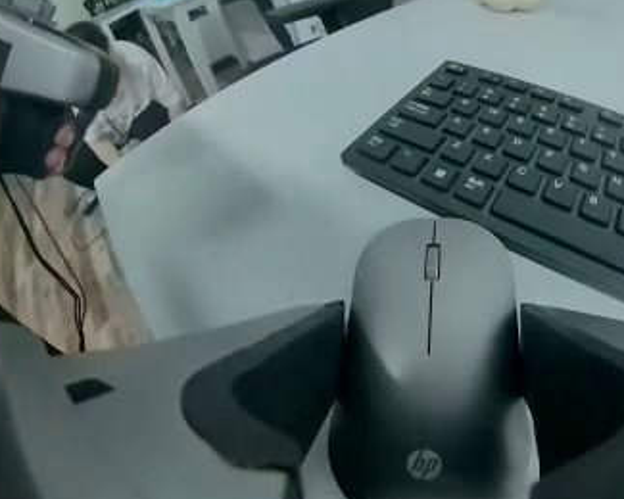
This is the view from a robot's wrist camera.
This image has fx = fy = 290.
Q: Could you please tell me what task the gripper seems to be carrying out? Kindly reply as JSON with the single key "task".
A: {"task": "gripping a computer mouse"}
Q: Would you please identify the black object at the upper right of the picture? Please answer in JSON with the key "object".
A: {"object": "keyboard"}
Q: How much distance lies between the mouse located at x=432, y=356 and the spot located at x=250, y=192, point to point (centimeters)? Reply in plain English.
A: The distance from the mouse located at x=432, y=356 to the spot located at x=250, y=192 is 14.1 centimeters.
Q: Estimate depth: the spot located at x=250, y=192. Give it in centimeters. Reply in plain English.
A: From the viewpoint of this photo, the spot located at x=250, y=192 is 18.4 centimeters away.
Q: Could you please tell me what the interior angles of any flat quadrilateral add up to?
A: 360 degrees
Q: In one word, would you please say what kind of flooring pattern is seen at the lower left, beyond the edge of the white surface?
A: Wood
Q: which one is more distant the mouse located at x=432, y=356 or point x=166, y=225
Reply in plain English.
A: Depth comparison of the mouse located at x=432, y=356 and point x=166, y=225: the farther is point x=166, y=225.
